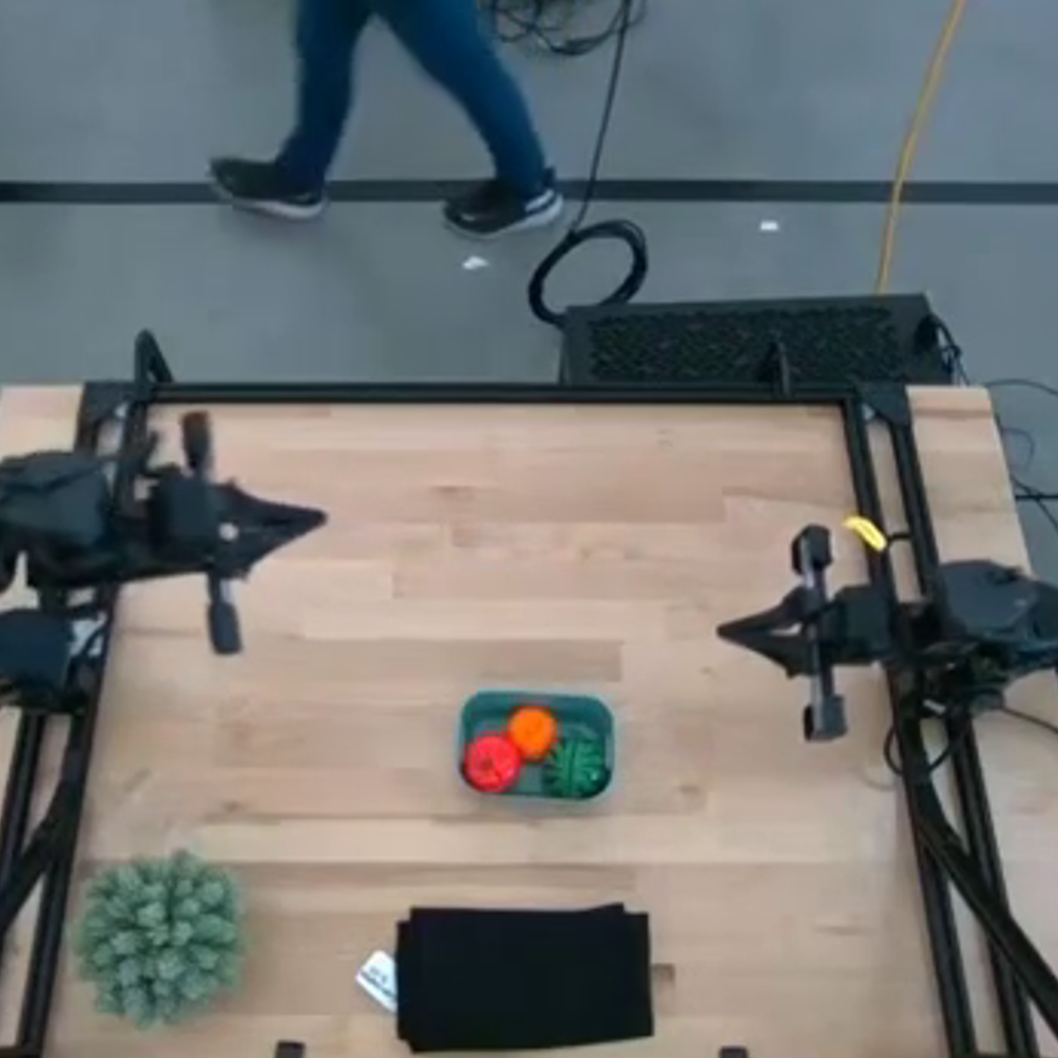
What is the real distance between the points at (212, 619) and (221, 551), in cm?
5.1
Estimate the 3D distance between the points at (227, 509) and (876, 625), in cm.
50.5
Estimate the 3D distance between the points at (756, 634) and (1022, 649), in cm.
21.7
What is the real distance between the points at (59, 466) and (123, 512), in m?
0.082
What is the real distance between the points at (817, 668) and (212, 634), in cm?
49.4
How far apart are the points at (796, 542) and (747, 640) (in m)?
0.117
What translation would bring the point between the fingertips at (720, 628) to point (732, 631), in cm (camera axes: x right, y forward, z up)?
0.9, -0.7, -0.2
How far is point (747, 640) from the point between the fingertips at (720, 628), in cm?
2.5
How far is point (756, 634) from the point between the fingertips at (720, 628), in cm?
3.1
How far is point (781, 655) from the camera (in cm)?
84.7
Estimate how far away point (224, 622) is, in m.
0.693
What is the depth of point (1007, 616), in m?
0.742
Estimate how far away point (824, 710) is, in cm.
78.9
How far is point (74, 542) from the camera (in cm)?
63.7
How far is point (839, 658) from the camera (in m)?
0.820
